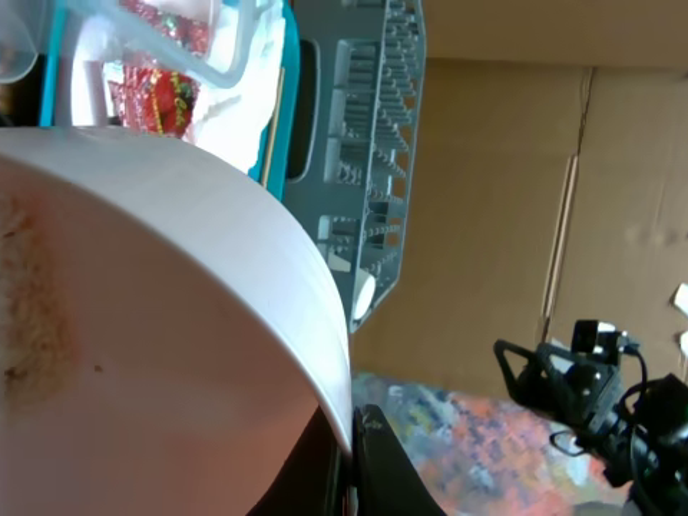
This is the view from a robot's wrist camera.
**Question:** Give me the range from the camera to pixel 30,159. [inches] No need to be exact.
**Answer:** About 3 in.

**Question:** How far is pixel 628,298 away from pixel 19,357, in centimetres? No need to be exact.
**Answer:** Just about 119 cm.

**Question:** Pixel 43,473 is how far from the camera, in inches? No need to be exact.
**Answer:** 5 in from the camera.

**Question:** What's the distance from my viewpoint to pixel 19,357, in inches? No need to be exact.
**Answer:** Its depth is about 5 in.

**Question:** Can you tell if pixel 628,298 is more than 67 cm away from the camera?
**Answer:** yep

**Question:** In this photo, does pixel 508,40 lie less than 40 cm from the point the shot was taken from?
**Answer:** nope

